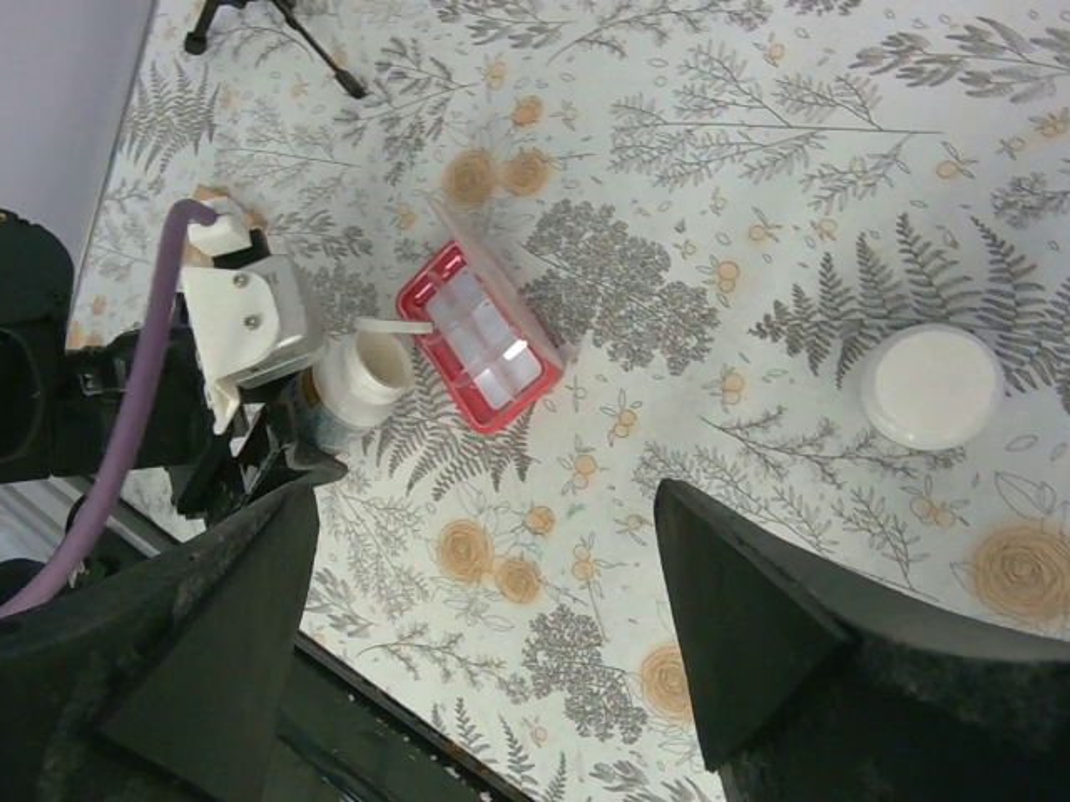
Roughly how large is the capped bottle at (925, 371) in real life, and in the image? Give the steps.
True span ≈ 4.6 cm
Edge pixels: (911, 329), (951, 447)
Span in pixels = √((951 − 911)² + (447 − 329)²) = 125 px
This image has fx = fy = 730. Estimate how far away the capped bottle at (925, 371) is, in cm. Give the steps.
Depth = focal length × true span / span in pixels = 730 × 4.6 / 125 = 26.9 cm
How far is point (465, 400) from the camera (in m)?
0.44
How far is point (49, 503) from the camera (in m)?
0.67
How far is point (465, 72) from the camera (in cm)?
47.3
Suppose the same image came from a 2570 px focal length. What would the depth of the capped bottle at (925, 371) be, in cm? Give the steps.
Depth = focal length × true span / span in pixels = 2570 × 4.6 / 125 = 94.6 cm
